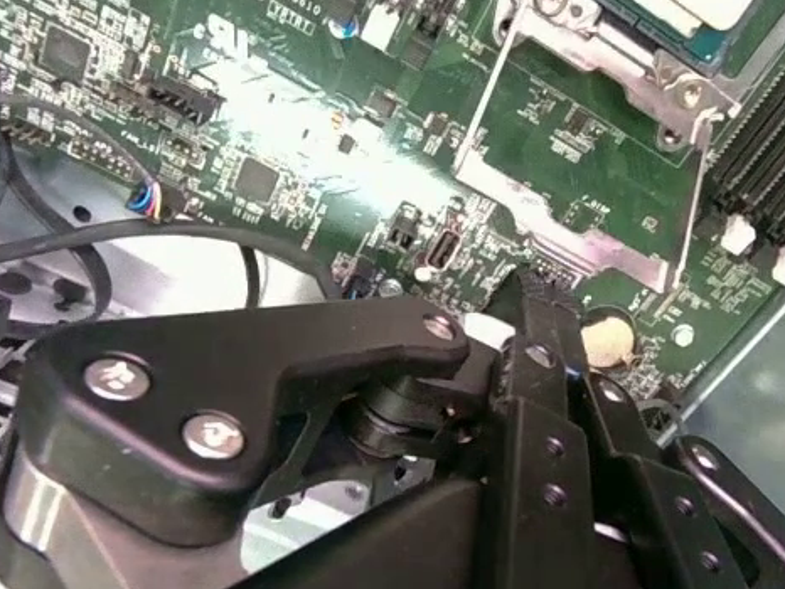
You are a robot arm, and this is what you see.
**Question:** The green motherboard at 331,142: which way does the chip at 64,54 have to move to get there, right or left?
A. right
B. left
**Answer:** A. right

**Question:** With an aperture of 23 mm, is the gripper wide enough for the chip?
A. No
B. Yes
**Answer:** B. Yes

